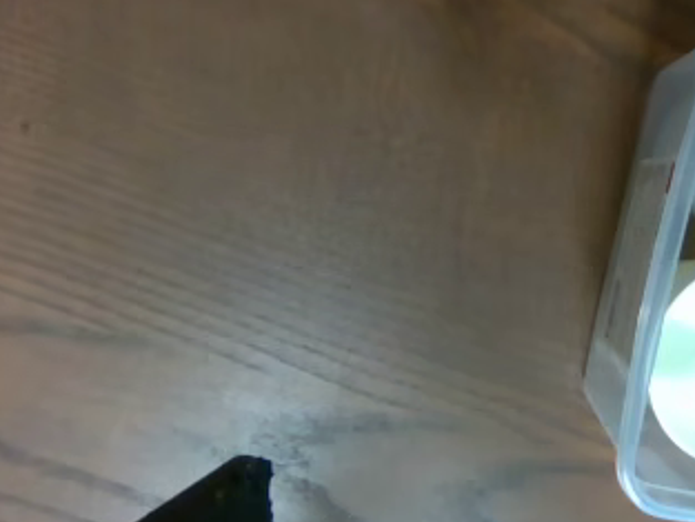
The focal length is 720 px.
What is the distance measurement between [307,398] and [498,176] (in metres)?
0.134

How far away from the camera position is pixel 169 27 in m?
0.325

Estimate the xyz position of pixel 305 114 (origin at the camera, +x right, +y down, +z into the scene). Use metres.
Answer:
(-0.017, -0.064, 0.326)

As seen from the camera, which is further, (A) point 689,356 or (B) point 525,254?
(B) point 525,254

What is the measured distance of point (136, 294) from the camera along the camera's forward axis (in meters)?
0.341

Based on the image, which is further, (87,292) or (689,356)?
(87,292)

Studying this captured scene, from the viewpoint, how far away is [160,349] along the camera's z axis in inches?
13.50

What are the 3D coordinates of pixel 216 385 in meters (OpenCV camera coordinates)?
(-0.056, 0.055, 0.344)

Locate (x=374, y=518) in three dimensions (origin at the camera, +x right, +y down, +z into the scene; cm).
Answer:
(1.4, 12.1, 34.7)

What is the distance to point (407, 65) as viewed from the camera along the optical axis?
32.1 centimetres

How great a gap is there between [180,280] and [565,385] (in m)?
0.181

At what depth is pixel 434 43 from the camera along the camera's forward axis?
0.319 m

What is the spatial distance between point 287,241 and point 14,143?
4.66 inches

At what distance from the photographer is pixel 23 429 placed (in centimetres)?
35.1

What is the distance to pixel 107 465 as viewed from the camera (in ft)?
1.151

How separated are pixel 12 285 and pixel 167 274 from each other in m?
0.064

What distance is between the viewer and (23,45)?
0.330 metres

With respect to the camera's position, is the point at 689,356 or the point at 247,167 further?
the point at 247,167

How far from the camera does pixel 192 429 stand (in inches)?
13.65

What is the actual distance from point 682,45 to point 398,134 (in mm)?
140

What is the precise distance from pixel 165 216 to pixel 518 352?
0.553ft
